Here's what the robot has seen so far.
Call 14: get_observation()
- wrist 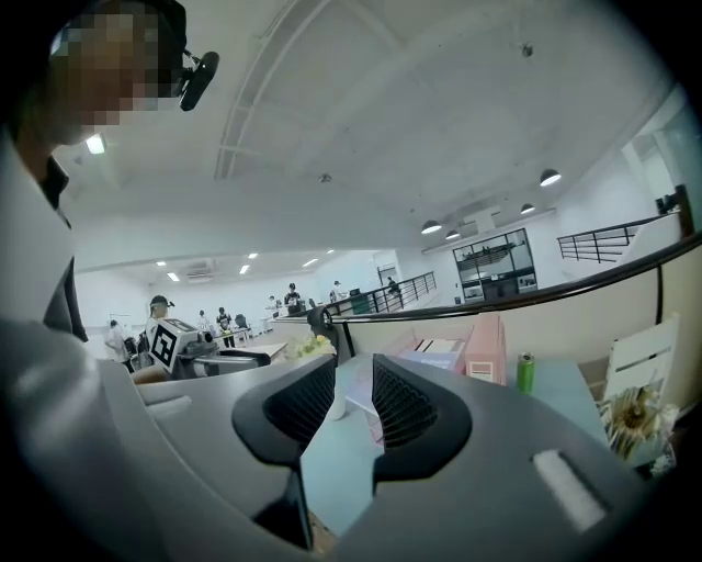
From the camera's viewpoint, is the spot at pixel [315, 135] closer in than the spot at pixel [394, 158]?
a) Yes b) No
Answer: a
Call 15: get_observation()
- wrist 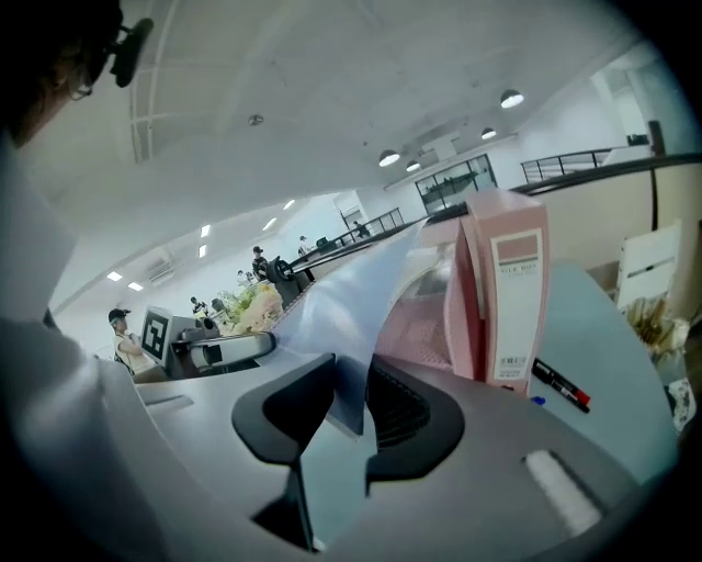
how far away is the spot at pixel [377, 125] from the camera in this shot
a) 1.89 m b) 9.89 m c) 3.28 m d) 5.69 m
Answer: c
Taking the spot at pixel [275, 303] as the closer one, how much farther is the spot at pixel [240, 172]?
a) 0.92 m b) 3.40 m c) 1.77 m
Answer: c
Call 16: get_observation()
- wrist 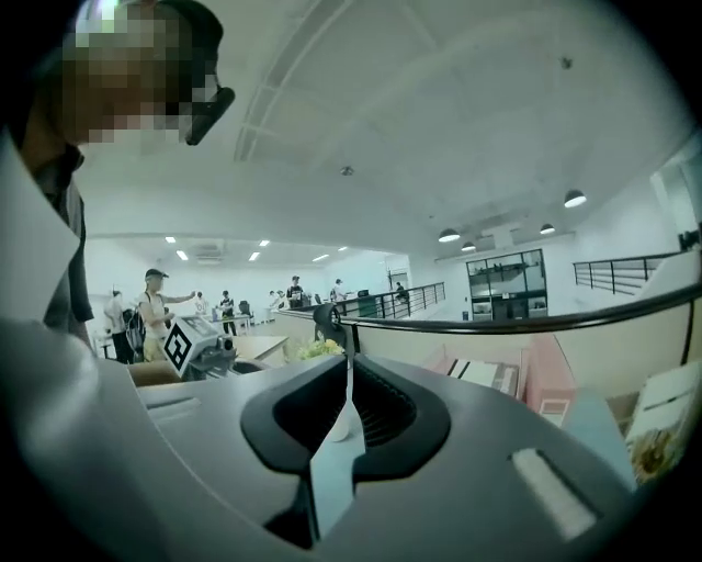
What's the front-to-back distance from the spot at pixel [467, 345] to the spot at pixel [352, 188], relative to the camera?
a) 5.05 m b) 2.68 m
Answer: b
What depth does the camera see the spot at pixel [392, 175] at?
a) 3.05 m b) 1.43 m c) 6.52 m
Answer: a
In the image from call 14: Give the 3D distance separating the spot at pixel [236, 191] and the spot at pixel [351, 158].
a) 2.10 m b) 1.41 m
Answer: a
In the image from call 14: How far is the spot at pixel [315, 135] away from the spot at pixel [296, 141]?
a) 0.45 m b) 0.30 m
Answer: b
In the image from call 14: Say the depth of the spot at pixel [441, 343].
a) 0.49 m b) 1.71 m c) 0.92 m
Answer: a
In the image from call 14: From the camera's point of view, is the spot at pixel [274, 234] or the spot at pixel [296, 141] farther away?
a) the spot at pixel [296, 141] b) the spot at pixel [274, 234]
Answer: b
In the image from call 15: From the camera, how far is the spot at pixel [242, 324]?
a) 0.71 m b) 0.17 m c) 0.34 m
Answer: c
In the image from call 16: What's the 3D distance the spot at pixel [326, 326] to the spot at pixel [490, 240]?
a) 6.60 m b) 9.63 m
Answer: a
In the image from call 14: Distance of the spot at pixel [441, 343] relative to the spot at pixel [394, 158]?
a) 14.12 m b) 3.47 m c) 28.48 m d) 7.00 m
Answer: b
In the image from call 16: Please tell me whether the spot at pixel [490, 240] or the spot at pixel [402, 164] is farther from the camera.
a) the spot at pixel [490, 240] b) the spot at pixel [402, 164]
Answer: a
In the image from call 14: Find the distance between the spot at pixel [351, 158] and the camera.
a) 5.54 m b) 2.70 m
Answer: b
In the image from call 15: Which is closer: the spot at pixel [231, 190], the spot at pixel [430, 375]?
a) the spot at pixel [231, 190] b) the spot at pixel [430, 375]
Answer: b
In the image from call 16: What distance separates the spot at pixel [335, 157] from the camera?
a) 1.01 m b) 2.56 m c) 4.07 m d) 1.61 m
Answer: b
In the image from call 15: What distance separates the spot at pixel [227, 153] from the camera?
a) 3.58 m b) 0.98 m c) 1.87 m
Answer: c
